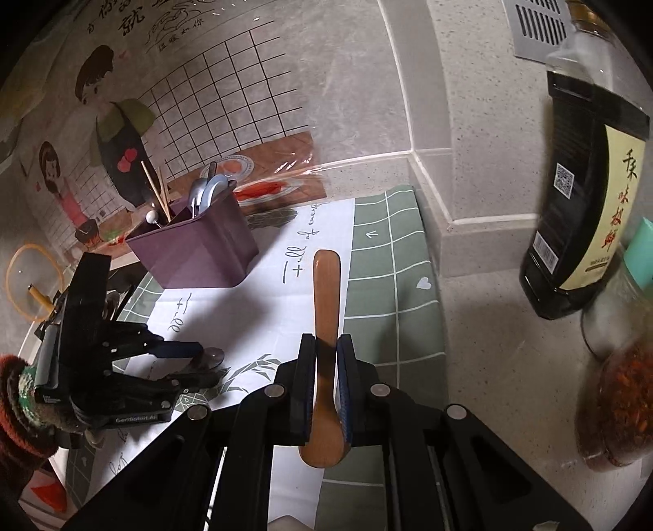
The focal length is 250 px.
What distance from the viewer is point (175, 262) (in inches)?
11.56

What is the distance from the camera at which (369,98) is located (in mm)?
286

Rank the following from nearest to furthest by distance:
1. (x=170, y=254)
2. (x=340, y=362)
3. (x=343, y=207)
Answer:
(x=340, y=362) → (x=170, y=254) → (x=343, y=207)

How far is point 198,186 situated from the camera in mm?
296

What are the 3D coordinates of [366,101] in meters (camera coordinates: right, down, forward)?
(0.059, -0.249, 0.290)

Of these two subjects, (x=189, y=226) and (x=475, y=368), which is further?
(x=189, y=226)

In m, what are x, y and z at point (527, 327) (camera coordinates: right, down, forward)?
(0.180, 0.044, 0.166)

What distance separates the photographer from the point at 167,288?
0.349m

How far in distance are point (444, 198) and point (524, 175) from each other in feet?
0.280

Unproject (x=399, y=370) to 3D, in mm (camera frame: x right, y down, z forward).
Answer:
(56, 70, 176)

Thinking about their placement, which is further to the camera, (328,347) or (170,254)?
(170,254)

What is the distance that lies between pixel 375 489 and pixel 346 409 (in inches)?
4.31

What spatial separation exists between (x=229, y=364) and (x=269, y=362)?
0.149 feet

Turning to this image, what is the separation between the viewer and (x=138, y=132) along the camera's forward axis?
12.77 inches

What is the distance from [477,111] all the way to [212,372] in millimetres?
323

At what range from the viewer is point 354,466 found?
0.446 ft

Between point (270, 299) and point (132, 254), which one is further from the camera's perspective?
point (132, 254)

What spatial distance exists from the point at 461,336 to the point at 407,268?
8.6cm

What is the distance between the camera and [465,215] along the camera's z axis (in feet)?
0.639

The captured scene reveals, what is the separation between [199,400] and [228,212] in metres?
0.213

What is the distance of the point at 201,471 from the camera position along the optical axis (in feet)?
0.143

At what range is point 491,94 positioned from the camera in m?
0.114

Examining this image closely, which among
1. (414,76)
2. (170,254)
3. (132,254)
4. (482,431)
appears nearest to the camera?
(482,431)
